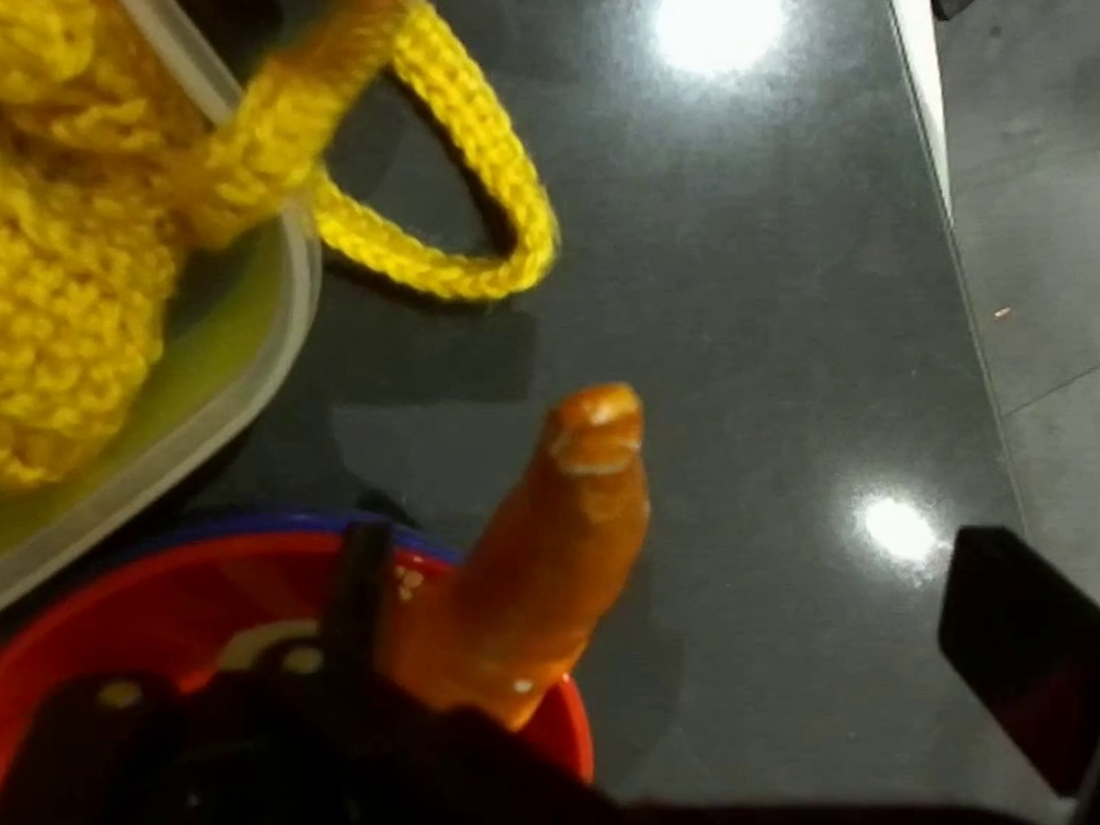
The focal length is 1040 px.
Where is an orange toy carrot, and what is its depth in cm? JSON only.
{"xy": [486, 636], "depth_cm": 15.3}
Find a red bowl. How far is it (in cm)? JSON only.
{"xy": [151, 622], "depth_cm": 22.7}
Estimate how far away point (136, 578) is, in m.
0.21
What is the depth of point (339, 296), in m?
0.24
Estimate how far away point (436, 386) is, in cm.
25.0
